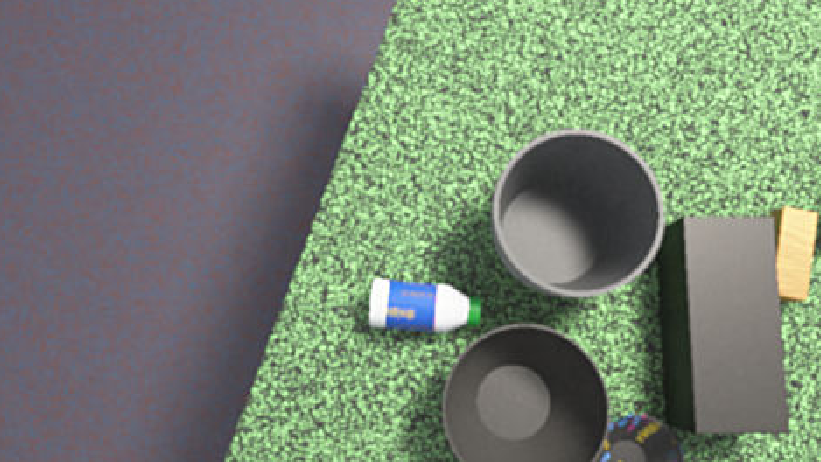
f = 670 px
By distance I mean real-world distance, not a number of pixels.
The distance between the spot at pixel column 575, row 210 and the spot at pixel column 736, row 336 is 206 millimetres.
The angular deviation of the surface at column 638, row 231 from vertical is 7°.
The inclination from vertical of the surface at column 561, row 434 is 36°.
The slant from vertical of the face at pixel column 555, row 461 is 26°.
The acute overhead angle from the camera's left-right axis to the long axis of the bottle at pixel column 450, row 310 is 5°.
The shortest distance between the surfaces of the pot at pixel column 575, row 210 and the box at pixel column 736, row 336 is 38 millimetres.
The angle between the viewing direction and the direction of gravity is 10°.
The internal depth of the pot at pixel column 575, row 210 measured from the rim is 117 millimetres.
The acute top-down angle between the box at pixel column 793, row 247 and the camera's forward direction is 11°.
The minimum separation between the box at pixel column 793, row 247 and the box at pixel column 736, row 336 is 19 millimetres.
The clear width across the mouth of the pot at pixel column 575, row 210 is 149 millimetres.
